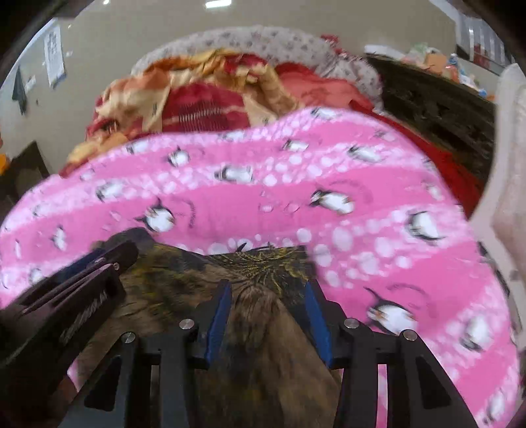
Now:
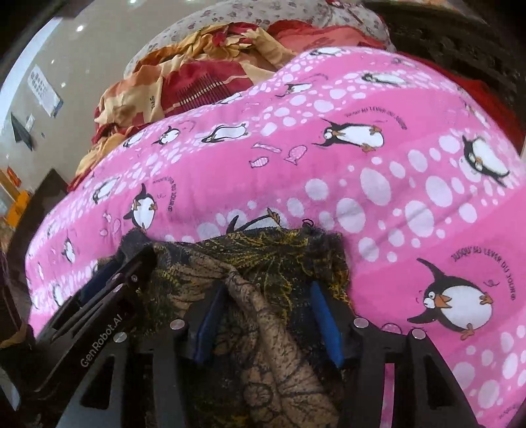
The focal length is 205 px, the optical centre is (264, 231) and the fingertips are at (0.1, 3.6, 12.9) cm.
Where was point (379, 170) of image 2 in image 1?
[346, 229]
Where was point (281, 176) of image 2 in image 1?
[280, 221]
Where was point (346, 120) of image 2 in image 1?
[329, 188]
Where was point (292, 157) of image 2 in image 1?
[289, 210]
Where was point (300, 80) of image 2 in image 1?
[297, 137]
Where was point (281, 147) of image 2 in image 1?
[281, 200]
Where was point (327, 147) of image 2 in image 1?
[313, 207]
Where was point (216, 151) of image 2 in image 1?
[231, 190]
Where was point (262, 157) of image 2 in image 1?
[267, 205]
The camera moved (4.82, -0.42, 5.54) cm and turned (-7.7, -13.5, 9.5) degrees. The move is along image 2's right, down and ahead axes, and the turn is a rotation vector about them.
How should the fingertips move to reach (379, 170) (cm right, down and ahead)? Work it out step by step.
Match in image 1: (346, 229)
Lens distortion: too large to triangulate
Estimated depth ≈ 11.7 cm
Right of the camera ≈ 7.7 cm
Down from the camera ≈ -4.1 cm
Offset = (right, down, depth) - fingertips = (7.7, -4.1, 11.7) - (0.1, 3.6, 12.9) = (7.6, -7.7, -1.2) cm
If I closed now, would that point be between the fingertips? no
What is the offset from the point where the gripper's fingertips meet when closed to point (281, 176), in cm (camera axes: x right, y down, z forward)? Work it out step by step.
Match in image 1: (280, 221)
Lens distortion: small
With the camera's turn undone = (280, 221) rotated by (7.7, 13.5, -9.5) degrees = (327, 185)
Shift in x = 327 - 281 = 46 px
Pixels from centre = 327 - 264 = 63 px
Depth = (focal length · move right - pixels from centre · move ahead) / shift = (205 · 4.82 - 63 · 5.54) / 46 = (988.1 - 349.02) / 46 = 639.08 / 46 = 13.9 cm
Right of the camera = (x - centre x) · depth / focal length = (281 - 264) · 13.9 / 205 = 1.2 cm
Down from the camera = (y - centre y) · depth / focal length = (176 - 231) · 13.9 / 205 = -3.7 cm
Offset = (right, down, depth) - fingertips = (1.2, -3.7, 13.9) - (0.1, 3.6, 12.9) = (1.1, -7.3, 1.0) cm
If I closed now, would that point be between the fingertips? no
